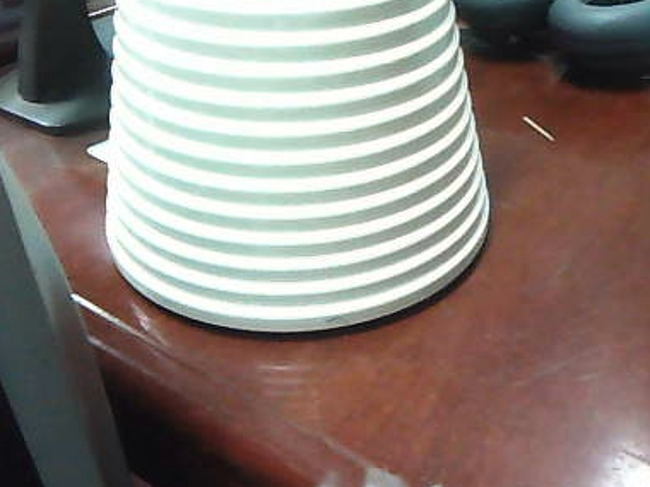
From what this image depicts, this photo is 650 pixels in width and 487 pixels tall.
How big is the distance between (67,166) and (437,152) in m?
0.227

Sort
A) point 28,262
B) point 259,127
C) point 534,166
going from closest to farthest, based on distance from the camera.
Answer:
point 28,262, point 259,127, point 534,166

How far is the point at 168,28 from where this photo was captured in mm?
288

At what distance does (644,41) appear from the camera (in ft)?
1.529

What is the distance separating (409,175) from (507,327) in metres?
0.076

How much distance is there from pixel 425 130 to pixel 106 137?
23.3 cm

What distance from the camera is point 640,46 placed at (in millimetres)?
468

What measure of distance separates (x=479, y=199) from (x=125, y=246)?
15.7 centimetres

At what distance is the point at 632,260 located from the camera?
1.129ft

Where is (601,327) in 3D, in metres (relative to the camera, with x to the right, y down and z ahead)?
(0.114, 0.035, 0.312)

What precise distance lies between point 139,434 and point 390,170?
141 millimetres

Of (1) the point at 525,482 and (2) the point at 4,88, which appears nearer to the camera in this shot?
(1) the point at 525,482

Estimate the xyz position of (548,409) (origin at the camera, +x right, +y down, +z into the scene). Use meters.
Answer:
(0.082, 0.061, 0.281)

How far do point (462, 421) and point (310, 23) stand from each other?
0.153 meters

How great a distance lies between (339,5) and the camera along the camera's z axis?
27.6 centimetres

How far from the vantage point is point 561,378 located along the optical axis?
29.2 cm

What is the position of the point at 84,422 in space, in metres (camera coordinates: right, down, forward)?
(-0.063, 0.047, 0.218)

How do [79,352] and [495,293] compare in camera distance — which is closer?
[79,352]

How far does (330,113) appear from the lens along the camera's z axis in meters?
0.289

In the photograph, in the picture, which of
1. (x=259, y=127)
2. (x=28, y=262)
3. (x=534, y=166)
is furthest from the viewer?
(x=534, y=166)

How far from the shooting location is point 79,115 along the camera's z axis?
1.548 feet

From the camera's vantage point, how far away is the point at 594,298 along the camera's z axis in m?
0.327

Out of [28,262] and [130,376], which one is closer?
[28,262]
